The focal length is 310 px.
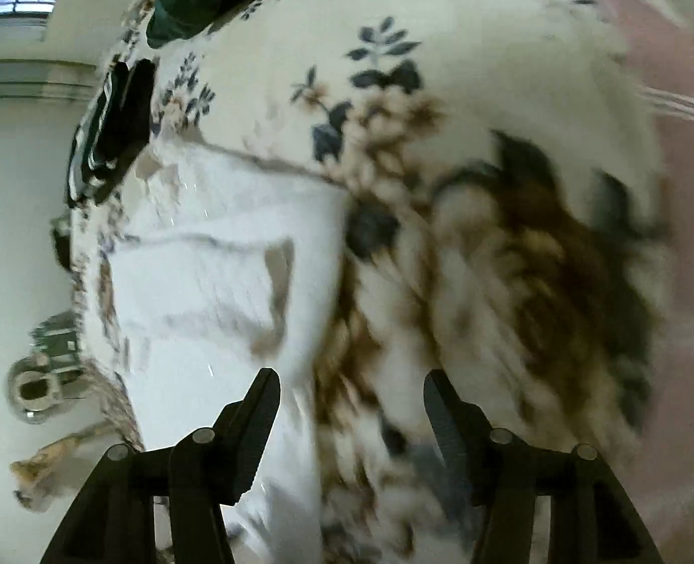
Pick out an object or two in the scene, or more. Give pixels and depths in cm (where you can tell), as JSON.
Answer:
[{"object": "pink striped fabric", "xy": [680, 165]}, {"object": "patterned cloth", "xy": [504, 266], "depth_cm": 18.0}]

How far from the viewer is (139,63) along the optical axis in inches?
16.71

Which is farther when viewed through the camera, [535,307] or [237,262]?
[237,262]

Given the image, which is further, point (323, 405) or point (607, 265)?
point (323, 405)

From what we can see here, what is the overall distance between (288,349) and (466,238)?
16.9cm

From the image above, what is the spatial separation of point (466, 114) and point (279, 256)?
0.608ft

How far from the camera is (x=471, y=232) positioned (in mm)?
190

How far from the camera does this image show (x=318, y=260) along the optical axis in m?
0.245

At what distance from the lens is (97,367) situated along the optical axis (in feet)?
2.481

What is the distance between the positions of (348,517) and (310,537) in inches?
2.71

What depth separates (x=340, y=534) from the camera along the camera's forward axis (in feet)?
0.840

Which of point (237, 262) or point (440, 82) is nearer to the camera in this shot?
point (440, 82)

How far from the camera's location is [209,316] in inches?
12.63

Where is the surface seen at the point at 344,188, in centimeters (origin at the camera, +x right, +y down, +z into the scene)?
(-0.2, -7.3, 24.0)

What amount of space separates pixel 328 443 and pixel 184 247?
274 millimetres

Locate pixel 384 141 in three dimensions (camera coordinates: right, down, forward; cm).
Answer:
(2.8, -10.5, 21.9)

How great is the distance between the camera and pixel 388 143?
218 mm

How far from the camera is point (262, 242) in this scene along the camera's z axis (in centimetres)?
27.1
